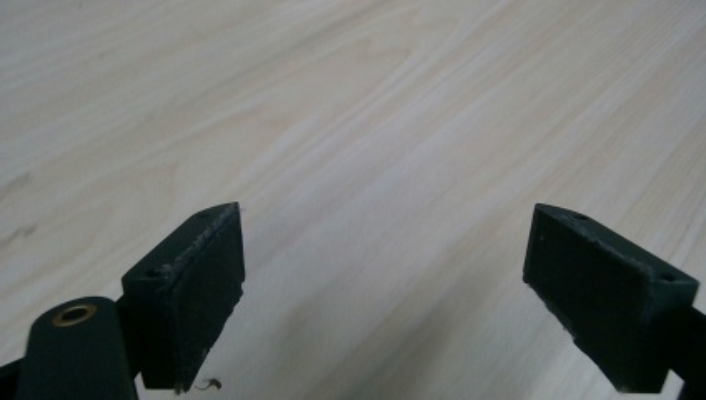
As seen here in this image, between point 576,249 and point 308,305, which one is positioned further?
point 308,305

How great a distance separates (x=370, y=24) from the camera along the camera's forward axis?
20.9 cm

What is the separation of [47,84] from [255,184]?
0.13 meters

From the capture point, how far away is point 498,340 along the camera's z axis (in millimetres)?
123

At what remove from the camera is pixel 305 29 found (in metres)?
0.21

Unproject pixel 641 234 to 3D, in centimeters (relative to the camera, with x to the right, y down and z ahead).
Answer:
(11.7, 1.4, 14.3)

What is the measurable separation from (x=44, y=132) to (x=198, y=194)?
8.6cm

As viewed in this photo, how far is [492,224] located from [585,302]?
6.9 cm

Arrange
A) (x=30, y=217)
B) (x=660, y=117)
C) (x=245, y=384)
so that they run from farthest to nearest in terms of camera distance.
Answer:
(x=660, y=117)
(x=30, y=217)
(x=245, y=384)

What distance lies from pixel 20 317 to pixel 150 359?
10.0 centimetres

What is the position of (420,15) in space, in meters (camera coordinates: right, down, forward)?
(0.041, -0.109, 0.213)

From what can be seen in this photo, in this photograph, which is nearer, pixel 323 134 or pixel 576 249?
pixel 576 249

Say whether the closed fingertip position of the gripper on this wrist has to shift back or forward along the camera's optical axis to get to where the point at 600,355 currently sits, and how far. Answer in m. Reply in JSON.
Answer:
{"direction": "back", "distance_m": 0.039}

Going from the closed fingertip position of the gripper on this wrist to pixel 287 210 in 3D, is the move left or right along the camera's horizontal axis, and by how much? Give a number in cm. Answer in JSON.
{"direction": "left", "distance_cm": 3.7}

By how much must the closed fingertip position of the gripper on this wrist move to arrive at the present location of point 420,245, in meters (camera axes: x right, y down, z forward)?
(0.016, 0.011, 0.028)

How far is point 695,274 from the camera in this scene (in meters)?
0.14

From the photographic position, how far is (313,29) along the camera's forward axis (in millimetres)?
206

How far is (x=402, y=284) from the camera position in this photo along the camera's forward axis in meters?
0.13

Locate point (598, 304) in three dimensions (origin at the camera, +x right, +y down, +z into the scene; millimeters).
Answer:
(51, 22, 74)

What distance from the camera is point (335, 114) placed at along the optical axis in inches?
6.83

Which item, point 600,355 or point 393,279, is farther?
point 393,279

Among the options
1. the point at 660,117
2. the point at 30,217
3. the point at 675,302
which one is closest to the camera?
the point at 675,302

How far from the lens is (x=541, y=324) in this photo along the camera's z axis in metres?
0.13

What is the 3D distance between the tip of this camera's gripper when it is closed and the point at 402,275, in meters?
0.03

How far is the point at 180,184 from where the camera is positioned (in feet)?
0.50

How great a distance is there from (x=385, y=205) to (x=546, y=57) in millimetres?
132

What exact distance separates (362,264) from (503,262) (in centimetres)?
5.4
